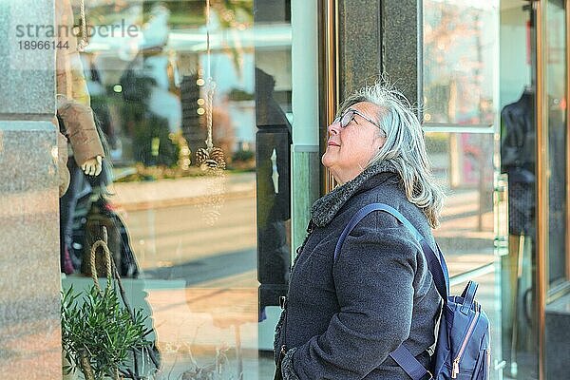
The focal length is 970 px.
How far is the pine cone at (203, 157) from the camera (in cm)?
467.6
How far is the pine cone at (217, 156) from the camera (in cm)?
458.6
